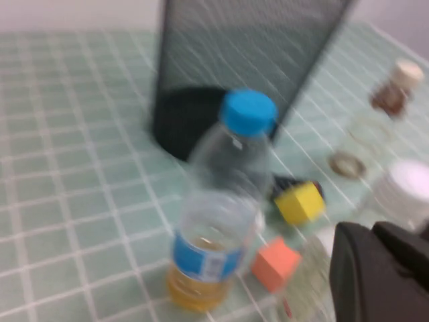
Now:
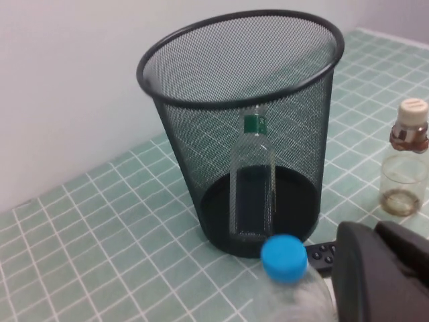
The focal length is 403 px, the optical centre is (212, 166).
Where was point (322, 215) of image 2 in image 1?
[275, 155]
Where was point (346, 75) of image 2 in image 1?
[341, 51]
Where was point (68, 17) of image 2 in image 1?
out of view
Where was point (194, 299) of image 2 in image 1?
[116, 180]
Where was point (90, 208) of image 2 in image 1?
[36, 63]
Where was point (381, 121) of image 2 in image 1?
[358, 99]
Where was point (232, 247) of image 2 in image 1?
[175, 148]
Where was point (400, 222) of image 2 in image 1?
[344, 185]
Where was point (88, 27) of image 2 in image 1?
out of view
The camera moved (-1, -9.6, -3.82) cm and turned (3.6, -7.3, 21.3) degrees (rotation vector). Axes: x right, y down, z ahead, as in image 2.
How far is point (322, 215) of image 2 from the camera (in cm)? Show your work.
In image 1: (275, 155)
Lens distortion: small
Corrected for the turn = (275, 155) rotated by (-3.6, 7.3, -21.3) degrees = (324, 147)
Disparity in y = 147 − 215 = -68 px
Pixels from centre = 147 − 166 = -19 px
Depth = (focal length × move down − pixels from centre × move ahead) ÷ disparity = (403 × (-9.6) − (-19) × (-3.82)) ÷ (-68) = (-3868.8 − 72.58) ÷ (-68) = -3941.38 ÷ (-68) = 58.0 cm
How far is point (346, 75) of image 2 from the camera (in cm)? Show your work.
In image 1: (341, 51)
Lens distortion: small
Corrected for the turn = (341, 51) rotated by (-3.6, 7.3, -21.3) degrees = (348, 24)
Disparity in y = 24 − 75 = -51 px
Pixels from centre = 24 − 166 = -142 px
Depth = (focal length × move down − pixels from centre × move ahead) ÷ disparity = (403 × (-9.6) − (-142) × (-3.82)) ÷ (-51) = (-3868.8 − 542.44) ÷ (-51) = -4411.24 ÷ (-51) = 86.5 cm
